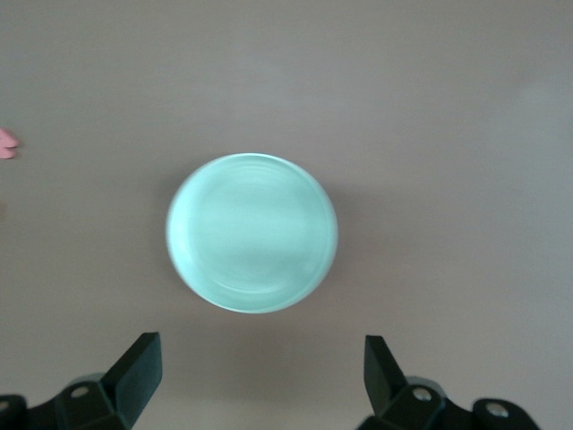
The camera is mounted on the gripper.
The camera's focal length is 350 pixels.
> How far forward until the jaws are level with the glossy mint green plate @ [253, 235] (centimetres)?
Approximately 27.2 centimeters.
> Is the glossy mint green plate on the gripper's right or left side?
Left.
